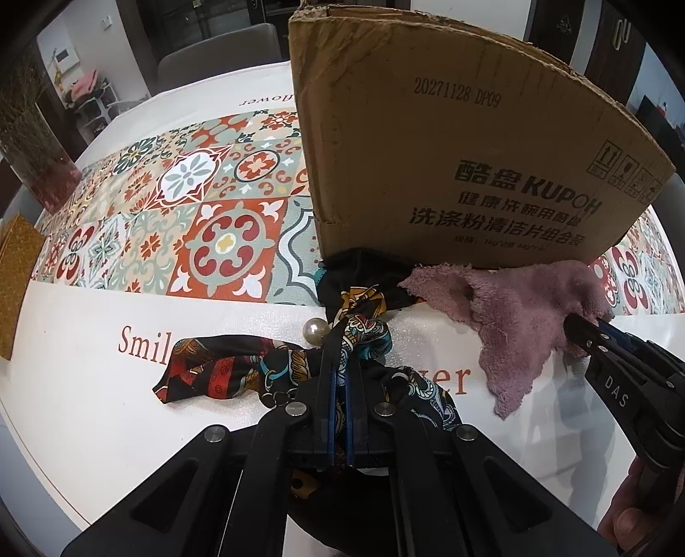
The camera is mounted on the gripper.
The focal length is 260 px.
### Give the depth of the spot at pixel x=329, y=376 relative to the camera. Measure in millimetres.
I'd say 98 millimetres.

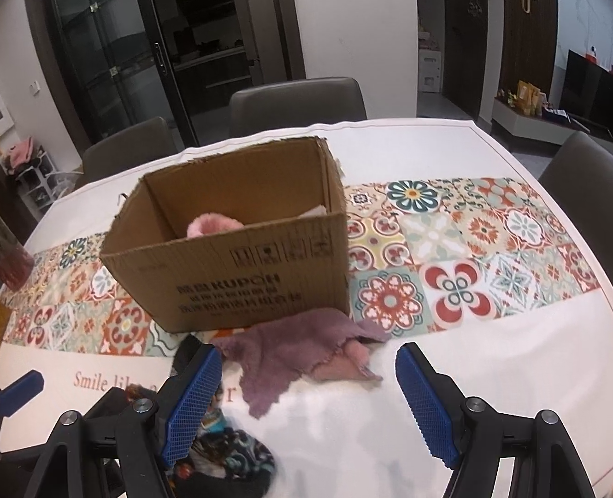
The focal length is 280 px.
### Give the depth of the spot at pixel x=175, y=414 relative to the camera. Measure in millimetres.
I'd say 69 millimetres.

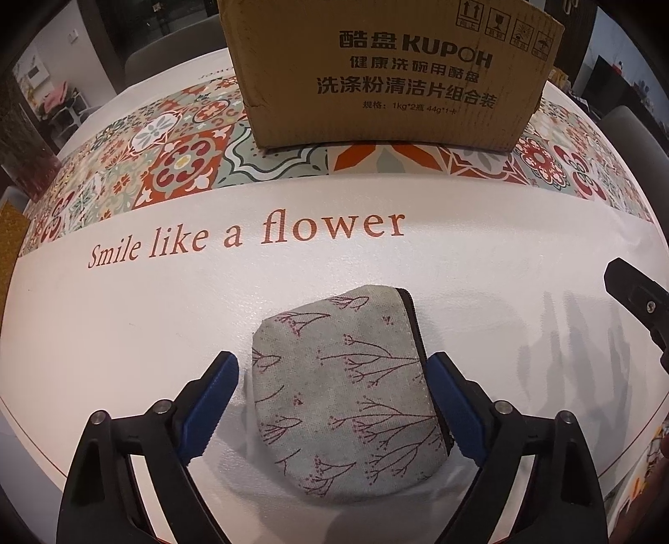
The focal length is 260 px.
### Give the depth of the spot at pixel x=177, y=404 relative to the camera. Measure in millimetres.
I'd say 68 millimetres.

